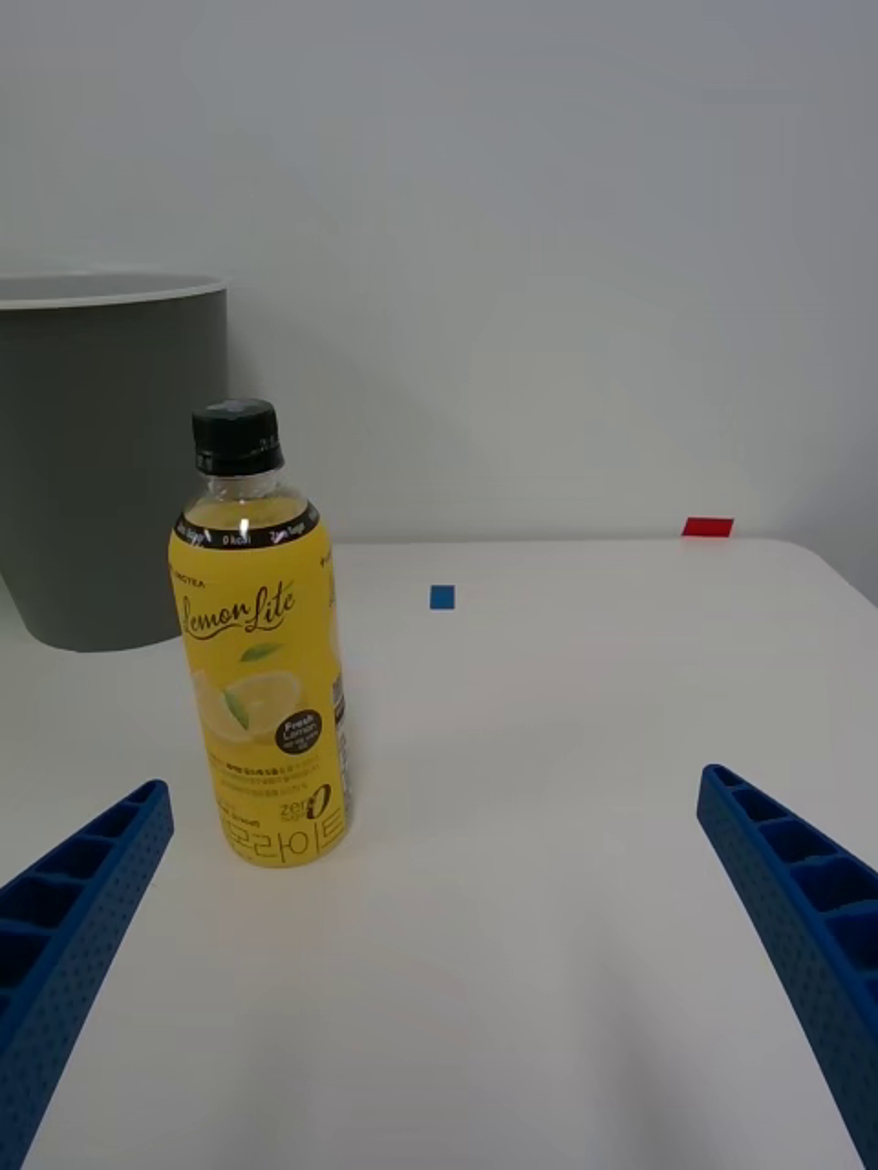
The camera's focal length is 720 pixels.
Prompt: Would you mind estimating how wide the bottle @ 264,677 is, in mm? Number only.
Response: 60

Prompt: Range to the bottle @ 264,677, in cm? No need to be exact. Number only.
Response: 28

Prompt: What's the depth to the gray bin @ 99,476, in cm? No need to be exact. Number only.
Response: 43

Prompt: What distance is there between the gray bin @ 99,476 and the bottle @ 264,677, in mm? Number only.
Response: 226

